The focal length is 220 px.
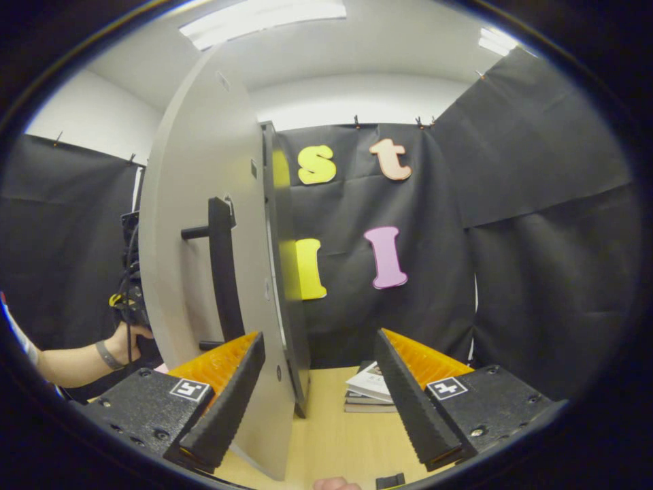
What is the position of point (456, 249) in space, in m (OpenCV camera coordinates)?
(0.573, 0.019, 0.844)

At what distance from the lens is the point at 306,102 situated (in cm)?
101.1

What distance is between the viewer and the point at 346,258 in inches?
34.92

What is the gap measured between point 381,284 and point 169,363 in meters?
0.827

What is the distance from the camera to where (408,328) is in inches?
32.77

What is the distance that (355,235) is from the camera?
2.958 feet

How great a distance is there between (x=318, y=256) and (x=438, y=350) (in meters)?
0.752

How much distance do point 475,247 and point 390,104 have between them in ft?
3.275

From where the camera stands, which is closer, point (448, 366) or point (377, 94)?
point (448, 366)

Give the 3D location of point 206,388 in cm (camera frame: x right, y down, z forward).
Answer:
(-4.7, 6.4, 5.9)

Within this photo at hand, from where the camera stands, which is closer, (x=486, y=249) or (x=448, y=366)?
(x=448, y=366)

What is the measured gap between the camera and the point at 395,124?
38.44 inches

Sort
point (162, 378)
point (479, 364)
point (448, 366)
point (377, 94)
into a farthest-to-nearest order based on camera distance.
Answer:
point (377, 94) > point (479, 364) > point (448, 366) > point (162, 378)

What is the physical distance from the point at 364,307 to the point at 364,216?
0.429m

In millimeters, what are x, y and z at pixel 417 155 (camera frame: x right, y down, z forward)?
(449, -498, 926)

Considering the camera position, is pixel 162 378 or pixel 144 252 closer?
pixel 162 378

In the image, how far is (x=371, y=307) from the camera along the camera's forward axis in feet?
2.795

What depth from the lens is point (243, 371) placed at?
0.089 m

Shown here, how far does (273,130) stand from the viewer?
0.470 metres

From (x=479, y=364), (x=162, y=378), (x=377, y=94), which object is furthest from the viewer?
(x=377, y=94)

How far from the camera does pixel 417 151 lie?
0.928 meters

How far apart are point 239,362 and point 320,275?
0.789 meters

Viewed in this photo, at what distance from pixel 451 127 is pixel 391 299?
0.966 m
